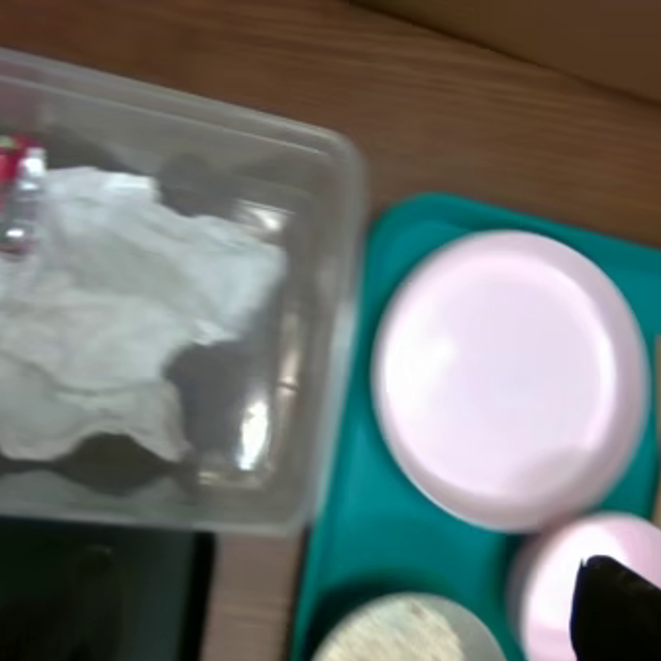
In the gripper's forward direction, the gap from the tips to the teal tray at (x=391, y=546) measures 23.4 centimeters.
For the fingers to line up with the teal tray, the hand should shift 2.5 centimeters right.
